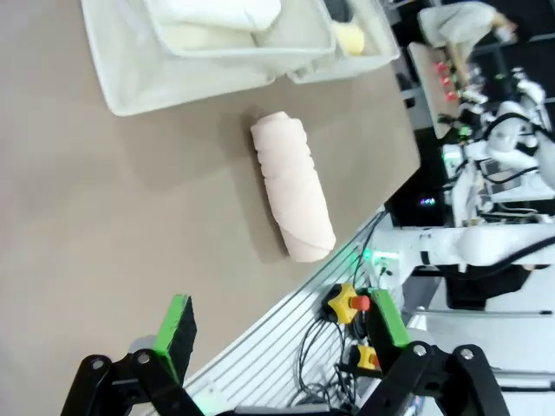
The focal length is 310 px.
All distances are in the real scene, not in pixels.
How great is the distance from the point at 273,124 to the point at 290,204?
0.109 metres

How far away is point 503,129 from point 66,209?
110.8 centimetres

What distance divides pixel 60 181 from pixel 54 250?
0.068m

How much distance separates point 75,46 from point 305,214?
0.361m

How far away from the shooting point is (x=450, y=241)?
79.6 centimetres

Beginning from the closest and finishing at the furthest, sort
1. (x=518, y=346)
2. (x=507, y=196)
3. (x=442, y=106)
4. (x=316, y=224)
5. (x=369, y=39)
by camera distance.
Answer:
(x=316, y=224)
(x=369, y=39)
(x=442, y=106)
(x=518, y=346)
(x=507, y=196)

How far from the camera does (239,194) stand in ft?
1.381

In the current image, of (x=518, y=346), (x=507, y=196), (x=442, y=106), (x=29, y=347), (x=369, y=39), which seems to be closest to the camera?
(x=29, y=347)

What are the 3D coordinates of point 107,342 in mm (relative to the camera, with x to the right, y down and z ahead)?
(-178, 136, 278)

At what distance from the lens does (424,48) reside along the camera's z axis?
1637 mm

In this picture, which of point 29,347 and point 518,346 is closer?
point 29,347

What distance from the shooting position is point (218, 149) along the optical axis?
0.400m

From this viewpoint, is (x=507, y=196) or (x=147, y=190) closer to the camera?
(x=147, y=190)

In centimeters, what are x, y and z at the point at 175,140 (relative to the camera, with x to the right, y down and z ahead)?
(-12.0, -8.6, 35.5)

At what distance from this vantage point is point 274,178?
1.390 feet

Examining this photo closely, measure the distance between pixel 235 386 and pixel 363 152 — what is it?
1.856ft

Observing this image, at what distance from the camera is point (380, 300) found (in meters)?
0.123

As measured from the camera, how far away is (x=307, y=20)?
1.302 feet

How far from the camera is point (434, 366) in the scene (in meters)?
0.087

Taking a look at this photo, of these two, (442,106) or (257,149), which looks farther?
(442,106)

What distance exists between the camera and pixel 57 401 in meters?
0.225

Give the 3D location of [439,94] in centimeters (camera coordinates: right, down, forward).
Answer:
(100.7, -73.8, 167.6)

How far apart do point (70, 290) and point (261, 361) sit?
0.457 metres
